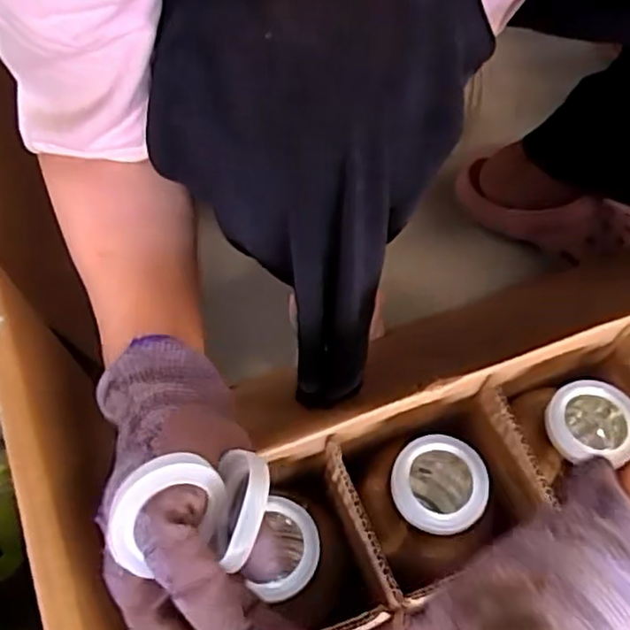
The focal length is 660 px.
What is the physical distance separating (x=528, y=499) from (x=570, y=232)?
37.3cm

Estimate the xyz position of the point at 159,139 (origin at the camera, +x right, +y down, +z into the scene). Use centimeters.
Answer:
(-7.2, -8.2, 30.6)

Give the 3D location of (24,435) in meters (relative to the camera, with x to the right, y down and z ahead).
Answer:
(-0.142, 0.059, 0.322)

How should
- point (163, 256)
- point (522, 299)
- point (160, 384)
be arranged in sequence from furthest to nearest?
point (522, 299) > point (163, 256) > point (160, 384)

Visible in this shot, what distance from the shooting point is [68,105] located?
32.4 cm

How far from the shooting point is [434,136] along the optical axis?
0.850ft

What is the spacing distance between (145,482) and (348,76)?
0.185 m

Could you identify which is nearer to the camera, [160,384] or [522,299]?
[160,384]

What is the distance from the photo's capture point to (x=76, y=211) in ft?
1.256

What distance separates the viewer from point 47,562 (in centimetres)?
29.4

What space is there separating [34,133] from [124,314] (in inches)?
4.51

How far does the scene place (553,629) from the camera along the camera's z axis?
0.219 m

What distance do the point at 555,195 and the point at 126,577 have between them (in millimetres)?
556

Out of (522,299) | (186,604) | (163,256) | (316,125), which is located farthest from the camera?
(522,299)

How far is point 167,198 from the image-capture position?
39.5cm

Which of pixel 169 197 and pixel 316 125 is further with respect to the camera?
pixel 169 197

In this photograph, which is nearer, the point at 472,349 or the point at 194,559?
the point at 194,559

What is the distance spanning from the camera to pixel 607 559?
234 mm

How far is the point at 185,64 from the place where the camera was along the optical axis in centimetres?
23.4

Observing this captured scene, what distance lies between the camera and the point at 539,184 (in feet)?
2.203

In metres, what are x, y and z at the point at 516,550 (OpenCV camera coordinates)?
(0.076, 0.089, 0.248)

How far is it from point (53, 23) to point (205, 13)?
0.056 meters

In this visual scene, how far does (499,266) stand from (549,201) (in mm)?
84
